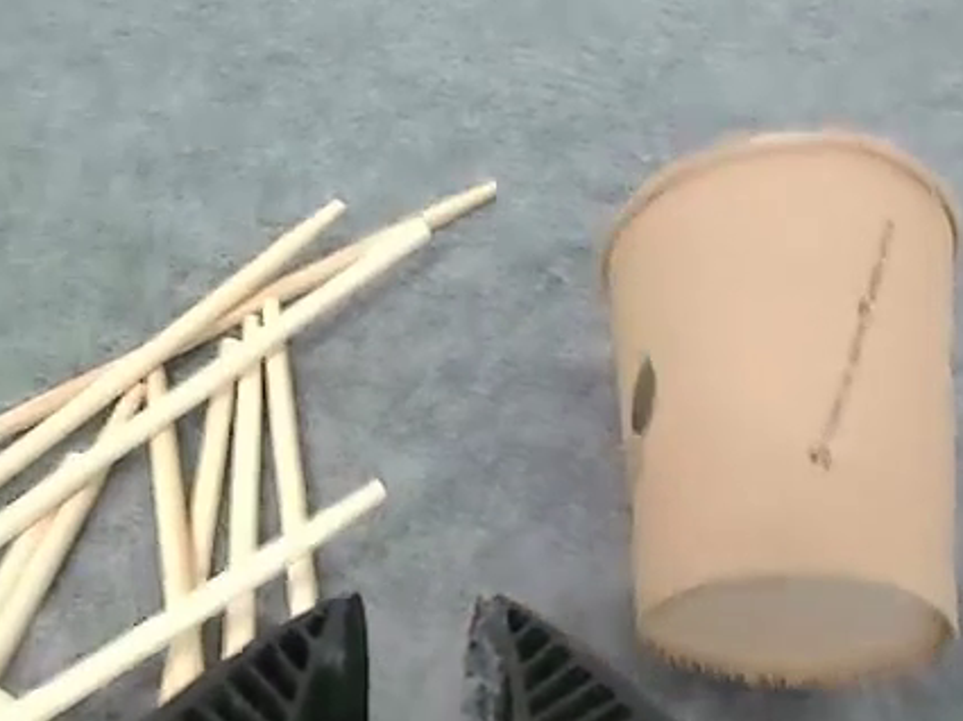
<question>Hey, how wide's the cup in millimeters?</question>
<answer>58</answer>
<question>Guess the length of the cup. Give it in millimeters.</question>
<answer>98</answer>
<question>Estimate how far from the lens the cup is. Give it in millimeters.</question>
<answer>167</answer>
